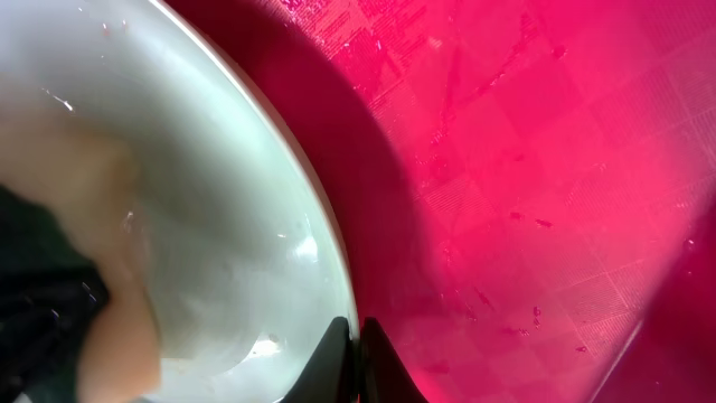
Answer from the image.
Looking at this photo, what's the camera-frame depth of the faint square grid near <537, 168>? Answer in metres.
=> It's roughly 0.076 metres from the lens.
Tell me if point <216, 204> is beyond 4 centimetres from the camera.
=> yes
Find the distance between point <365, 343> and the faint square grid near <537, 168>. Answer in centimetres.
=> 5.1 centimetres or so.
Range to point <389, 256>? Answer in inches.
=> 3.7 inches or so.
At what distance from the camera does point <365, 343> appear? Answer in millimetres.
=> About 76 millimetres.
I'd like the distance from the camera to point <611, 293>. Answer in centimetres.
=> Its depth is about 8.2 centimetres.
